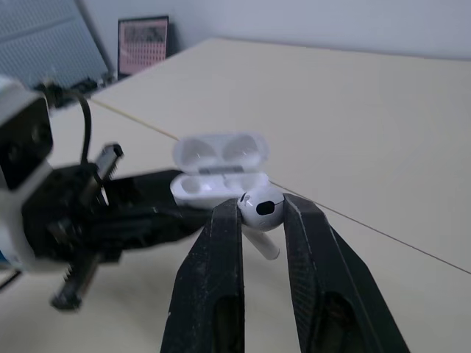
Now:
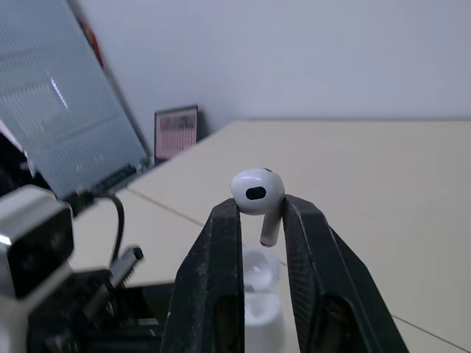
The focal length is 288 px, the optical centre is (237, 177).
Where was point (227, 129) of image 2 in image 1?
[201, 46]
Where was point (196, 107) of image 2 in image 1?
[166, 17]
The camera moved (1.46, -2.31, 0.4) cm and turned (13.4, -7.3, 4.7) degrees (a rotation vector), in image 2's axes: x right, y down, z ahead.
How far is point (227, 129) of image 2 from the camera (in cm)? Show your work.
In image 1: (201, 46)
Lens distortion: small
With the camera's turn undone = (201, 46) rotated by (-13.4, 7.3, -4.7) degrees = (232, 123)
Shift in y = 123 − 129 = -6 px, too small to triangulate
Estimated depth ≈ 85.9 cm
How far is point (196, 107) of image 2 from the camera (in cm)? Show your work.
In image 1: (166, 17)
Lens distortion: small
With the camera's turn undone = (166, 17) rotated by (-13.4, 7.3, -4.7) degrees = (200, 103)
Shift in x = 200 − 196 = 4 px, too small to triangulate
Estimated depth ≈ 109.0 cm
